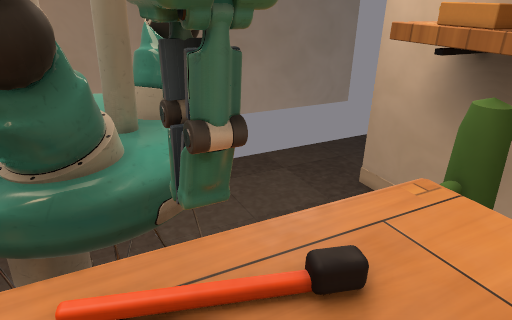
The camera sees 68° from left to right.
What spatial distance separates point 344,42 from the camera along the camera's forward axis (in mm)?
4154

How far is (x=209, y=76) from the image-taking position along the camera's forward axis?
154 mm

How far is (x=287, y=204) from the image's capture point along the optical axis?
2202 millimetres

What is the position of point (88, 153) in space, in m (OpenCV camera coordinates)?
(-0.215, -0.008, 0.489)

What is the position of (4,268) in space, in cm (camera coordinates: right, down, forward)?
(-107.9, 46.5, 163.3)

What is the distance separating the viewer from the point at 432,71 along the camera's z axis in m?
1.905

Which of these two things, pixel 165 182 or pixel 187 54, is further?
pixel 165 182

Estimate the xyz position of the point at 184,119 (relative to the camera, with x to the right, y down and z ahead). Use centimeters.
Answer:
(-3.7, -2.1, 19.5)

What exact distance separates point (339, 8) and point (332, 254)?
4157 mm

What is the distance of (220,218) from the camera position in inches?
80.49

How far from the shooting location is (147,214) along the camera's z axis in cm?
51.1

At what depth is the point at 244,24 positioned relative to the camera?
0.150 m

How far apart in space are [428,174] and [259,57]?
86.73 inches

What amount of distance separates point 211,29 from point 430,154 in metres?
2.072

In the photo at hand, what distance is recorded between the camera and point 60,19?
2.837 meters

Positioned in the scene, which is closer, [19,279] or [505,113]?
[19,279]

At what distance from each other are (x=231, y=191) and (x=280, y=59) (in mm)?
1983

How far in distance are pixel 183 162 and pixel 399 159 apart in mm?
2183

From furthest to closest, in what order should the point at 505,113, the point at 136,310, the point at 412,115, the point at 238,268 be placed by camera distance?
1. the point at 412,115
2. the point at 505,113
3. the point at 238,268
4. the point at 136,310

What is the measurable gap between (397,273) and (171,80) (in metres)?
0.192

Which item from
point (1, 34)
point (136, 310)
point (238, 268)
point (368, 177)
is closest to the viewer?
point (136, 310)

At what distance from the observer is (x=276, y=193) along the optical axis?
2322mm

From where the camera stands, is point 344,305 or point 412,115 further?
point 412,115
